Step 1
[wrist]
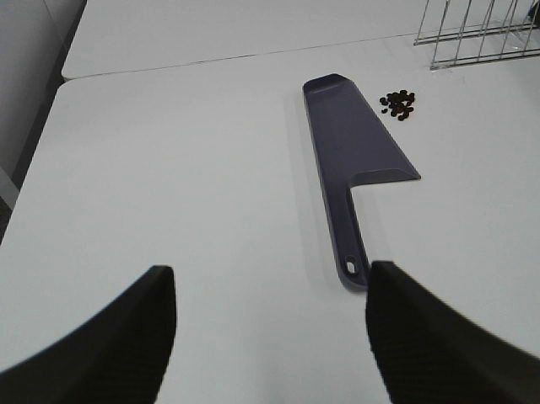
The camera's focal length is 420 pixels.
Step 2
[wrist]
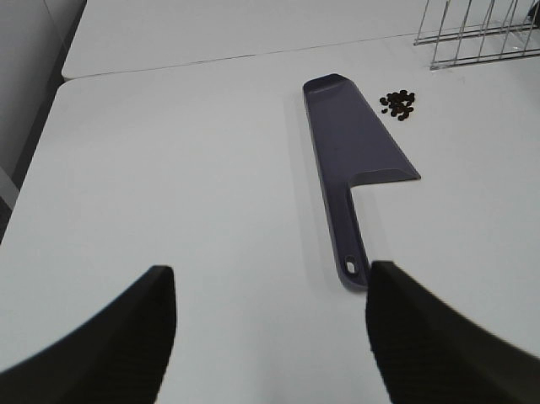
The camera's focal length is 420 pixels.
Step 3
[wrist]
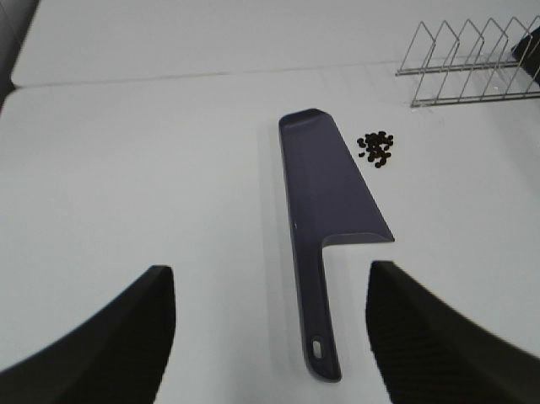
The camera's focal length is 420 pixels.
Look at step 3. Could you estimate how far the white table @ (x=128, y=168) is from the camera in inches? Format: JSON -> {"estimate_in": 20.1}
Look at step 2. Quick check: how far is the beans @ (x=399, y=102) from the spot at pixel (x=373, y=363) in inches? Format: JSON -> {"estimate_in": 14.1}
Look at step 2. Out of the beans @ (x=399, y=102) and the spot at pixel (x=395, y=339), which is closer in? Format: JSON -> {"estimate": "spot at pixel (x=395, y=339)"}
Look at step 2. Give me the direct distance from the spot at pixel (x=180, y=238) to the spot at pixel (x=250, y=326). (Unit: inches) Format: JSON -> {"estimate_in": 5.0}
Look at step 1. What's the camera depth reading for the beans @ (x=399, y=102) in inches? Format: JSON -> {"estimate_in": 22.5}
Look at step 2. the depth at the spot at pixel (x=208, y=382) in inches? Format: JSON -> {"estimate_in": 13.5}
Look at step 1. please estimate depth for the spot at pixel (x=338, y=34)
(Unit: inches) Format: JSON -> {"estimate_in": 27.8}
